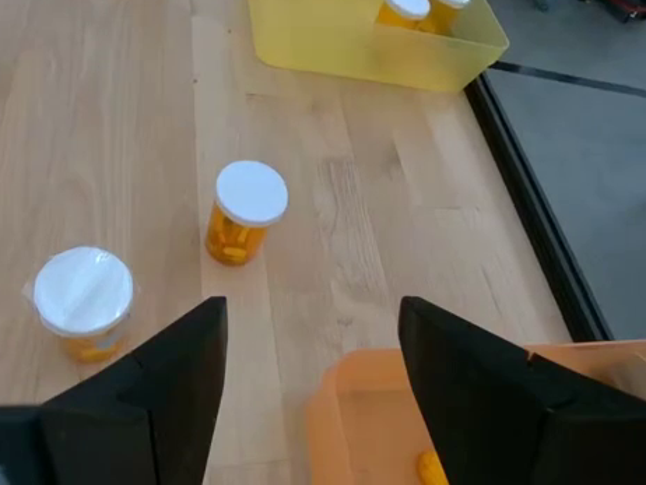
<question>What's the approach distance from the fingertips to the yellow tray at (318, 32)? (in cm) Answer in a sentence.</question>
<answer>Ignoring sideways offset, the yellow tray at (318, 32) is ahead of the fingertips along the gripper's axis by 34.9 centimeters.</answer>
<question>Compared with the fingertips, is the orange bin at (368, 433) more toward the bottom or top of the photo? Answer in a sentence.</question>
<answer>The orange bin at (368, 433) is nearer the bottom of the photo than the fingertips.</answer>
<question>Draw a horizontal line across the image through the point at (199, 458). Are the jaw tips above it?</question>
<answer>Yes.</answer>
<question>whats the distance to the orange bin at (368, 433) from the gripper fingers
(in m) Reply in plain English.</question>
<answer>Straight-line range from the fingertips to the orange bin at (368, 433): 0.209 meters.</answer>
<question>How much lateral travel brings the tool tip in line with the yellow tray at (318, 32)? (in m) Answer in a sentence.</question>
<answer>To line the gripper up with the yellow tray at (318, 32), it needs to move 0.033 meters right.</answer>
